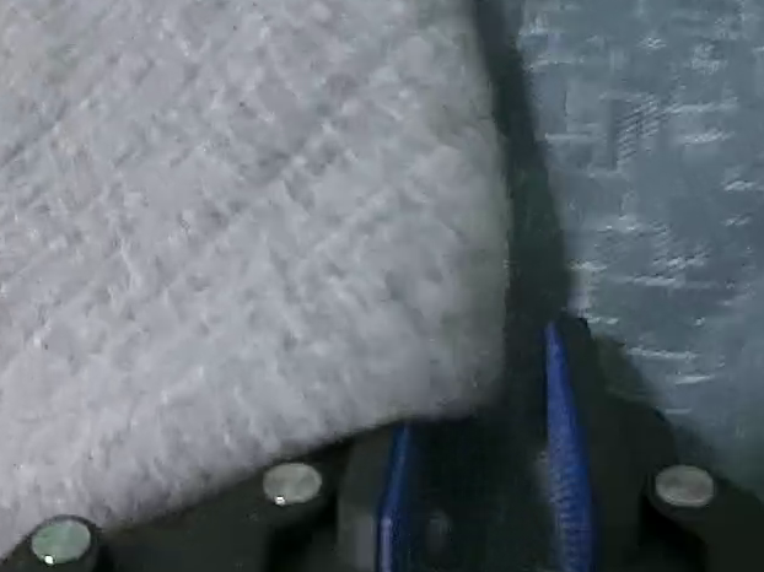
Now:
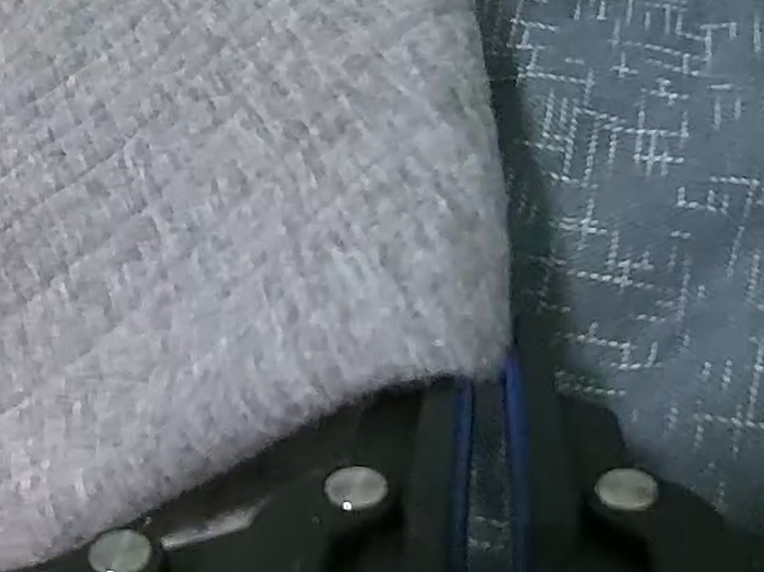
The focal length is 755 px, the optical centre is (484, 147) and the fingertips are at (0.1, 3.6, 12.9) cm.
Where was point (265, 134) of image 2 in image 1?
[235, 160]
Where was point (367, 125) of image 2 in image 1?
[359, 154]
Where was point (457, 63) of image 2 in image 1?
[451, 77]
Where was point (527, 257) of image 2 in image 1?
[564, 266]
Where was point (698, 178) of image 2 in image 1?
[749, 155]
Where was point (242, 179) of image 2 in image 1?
[214, 211]
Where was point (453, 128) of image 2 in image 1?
[454, 149]
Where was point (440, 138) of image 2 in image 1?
[440, 161]
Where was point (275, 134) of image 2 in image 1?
[247, 160]
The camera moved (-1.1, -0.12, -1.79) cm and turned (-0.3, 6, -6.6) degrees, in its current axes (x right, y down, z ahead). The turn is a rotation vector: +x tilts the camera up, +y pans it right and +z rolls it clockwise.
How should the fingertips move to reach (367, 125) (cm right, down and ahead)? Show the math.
Match in image 1: (359, 154)
Lens distortion: small
Without the rotation = (359, 154) rotated by (0.3, -6, 6.6) degrees = (276, 131)
Shift in x = 276 - 367 = -91 px
Pixels from centre = 276 - 484 = -208 px
Depth = (focal length · move right - pixels from centre · move ahead) / shift = (755 · (-1.1) - (-208) · (-1.79)) / (-91) = (-830.5 - 372.32) / (-91) = -1202.82 / (-91) = 13.2 cm
Right of the camera = (x - centre x) · depth / focal length = (367 - 484) · 13.2 / 755 = -2.0 cm
Down from the camera = (y - centre y) · depth / focal length = (125 - 147) · 13.2 / 755 = -0.4 cm
From the fingertips = (right, down, depth) - fingertips = (-2.0, -0.4, 13.2) - (0.1, 3.6, 12.9) = (-2.1, -4.0, 0.3) cm
Would closing now pinch that exact spot? no
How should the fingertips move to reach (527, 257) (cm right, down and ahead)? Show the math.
Match in image 1: (564, 266)
Lens distortion: small
Without the rotation = (564, 266) rotated by (0.3, -6, 6.6) degrees = (471, 265)
Shift in x = 471 - 527 = -56 px
Pixels from centre = 471 - 484 = -13 px
Depth = (focal length · move right - pixels from centre · move ahead) / shift = (755 · (-1.1) - (-13) · (-1.79)) / (-56) = (-830.5 - 23.27) / (-56) = -853.77 / (-56) = 15.2 cm
Right of the camera = (x - centre x) · depth / focal length = (527 - 484) · 15.2 / 755 = 0.9 cm
Down from the camera = (y - centre y) · depth / focal length = (257 - 147) · 15.2 / 755 = 2.2 cm
From the fingertips = (right, down, depth) - fingertips = (0.9, 2.2, 15.2) - (0.1, 3.6, 12.9) = (0.8, -1.4, 2.3) cm
Would closing now pinch that exact spot? no
